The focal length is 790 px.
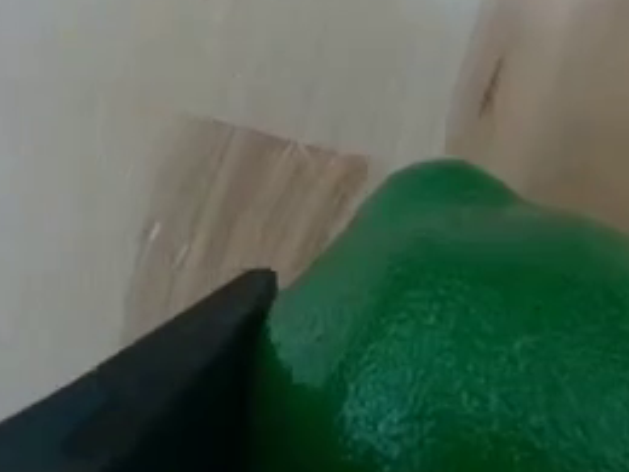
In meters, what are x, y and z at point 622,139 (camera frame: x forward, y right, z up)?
(0.142, 0.059, 0.018)

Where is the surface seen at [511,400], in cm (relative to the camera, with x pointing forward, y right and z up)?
(7.4, 1.9, -1.6)

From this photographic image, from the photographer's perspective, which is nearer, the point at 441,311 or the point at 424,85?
the point at 441,311

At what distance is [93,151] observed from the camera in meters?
0.152

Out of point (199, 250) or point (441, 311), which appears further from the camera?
point (199, 250)

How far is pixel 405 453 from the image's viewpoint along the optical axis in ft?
0.246

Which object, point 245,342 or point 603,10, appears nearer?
point 245,342

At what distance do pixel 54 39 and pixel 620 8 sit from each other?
105mm

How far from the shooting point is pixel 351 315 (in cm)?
8.2

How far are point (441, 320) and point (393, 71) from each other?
0.250 ft

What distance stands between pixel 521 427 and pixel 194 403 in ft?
0.101

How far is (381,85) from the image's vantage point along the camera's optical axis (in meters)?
0.145

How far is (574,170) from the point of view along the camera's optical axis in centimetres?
14.4

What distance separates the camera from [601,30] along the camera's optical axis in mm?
138

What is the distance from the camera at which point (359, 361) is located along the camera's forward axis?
7.9 cm

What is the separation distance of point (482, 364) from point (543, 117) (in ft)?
0.264

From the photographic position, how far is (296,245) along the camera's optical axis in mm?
153

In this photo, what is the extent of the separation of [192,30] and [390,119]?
0.040 m

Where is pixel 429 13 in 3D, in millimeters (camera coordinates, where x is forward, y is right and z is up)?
(141, 21, 41)

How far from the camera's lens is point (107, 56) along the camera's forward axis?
0.148 metres
